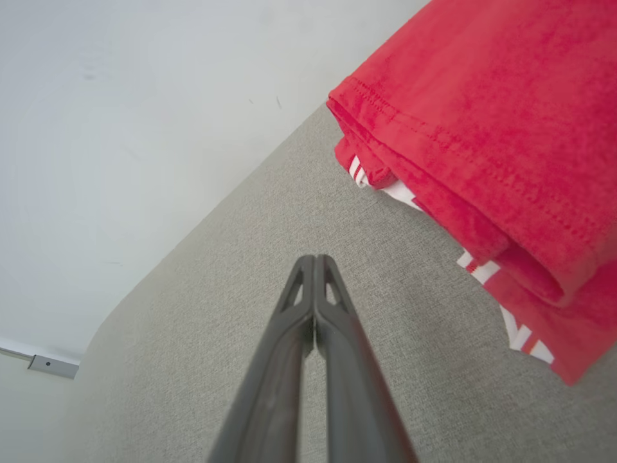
> In this picture, how far from the camera is the point at (x=565, y=105), in meters? Roughly is fine.
about 0.09 metres
> Identify whichever of the point at (x=440, y=317) and the point at (x=435, y=125) lies farther from the camera.
the point at (x=440, y=317)
> If I'm looking through this camera, how far away is the point at (x=482, y=22), in meters? Roughly is fine.
about 0.14 metres
> The point at (x=279, y=342) — depth, in meters? Roughly is fine.
about 0.07 metres
> Along the viewing direction, how far away is the point at (x=495, y=366), in meters? Roughly is fine.
about 0.13 metres
